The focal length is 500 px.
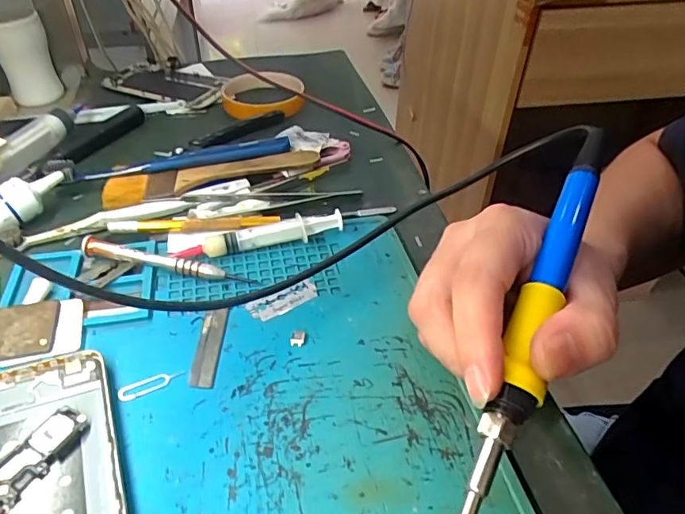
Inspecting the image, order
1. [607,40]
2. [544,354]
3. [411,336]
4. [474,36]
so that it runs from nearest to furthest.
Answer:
[544,354], [411,336], [607,40], [474,36]

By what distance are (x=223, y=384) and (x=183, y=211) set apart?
152mm

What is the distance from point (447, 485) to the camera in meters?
0.21

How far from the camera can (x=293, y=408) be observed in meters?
0.24

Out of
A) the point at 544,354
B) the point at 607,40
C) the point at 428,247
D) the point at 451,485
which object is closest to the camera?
the point at 544,354

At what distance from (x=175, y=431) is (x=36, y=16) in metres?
0.45

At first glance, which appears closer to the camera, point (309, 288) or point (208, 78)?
point (309, 288)

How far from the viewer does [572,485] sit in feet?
0.71

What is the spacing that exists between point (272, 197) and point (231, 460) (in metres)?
0.19

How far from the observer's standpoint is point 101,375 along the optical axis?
24.5cm

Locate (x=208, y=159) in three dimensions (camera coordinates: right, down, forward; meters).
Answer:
(-0.107, -0.078, 0.389)

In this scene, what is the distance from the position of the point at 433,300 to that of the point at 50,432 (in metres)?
0.18

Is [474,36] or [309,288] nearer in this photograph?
[309,288]

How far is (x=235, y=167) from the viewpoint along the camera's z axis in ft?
1.26

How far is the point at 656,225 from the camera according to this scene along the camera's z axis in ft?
1.19

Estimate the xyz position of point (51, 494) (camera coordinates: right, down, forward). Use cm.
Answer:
(-12.1, 9.9, 20.0)

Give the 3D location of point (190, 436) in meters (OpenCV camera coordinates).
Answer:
(-0.070, 0.083, 0.226)

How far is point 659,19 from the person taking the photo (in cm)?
75.8

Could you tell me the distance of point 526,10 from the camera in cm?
72.5

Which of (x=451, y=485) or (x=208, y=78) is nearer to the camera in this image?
(x=451, y=485)

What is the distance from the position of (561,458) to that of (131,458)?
0.19 meters

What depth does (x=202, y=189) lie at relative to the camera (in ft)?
1.20
